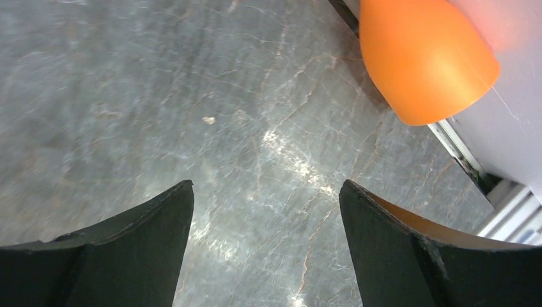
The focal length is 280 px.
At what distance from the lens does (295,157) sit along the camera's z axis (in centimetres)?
27.2

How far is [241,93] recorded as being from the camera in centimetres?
24.8

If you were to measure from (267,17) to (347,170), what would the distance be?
6.52 inches

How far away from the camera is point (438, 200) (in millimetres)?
320

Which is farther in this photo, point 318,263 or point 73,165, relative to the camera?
point 318,263

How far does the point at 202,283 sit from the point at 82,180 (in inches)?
6.02

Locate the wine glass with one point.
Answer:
(422, 61)

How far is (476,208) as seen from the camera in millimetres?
334

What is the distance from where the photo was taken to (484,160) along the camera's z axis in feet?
1.15

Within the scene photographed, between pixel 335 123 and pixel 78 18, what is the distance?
233 mm

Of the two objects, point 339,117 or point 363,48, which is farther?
point 339,117

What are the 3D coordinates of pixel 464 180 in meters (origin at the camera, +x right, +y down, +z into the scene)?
(0.228, 0.030, 0.320)

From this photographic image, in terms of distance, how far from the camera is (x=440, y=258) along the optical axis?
63 mm

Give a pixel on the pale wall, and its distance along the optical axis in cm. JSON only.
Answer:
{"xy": [512, 128], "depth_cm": 26.4}

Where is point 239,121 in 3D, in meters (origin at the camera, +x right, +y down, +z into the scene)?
(-0.028, -0.030, 0.254)

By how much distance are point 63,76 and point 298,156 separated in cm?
21.0

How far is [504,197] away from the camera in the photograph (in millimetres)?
342

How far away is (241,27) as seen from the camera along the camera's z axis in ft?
0.77

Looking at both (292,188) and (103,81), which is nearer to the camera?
(103,81)
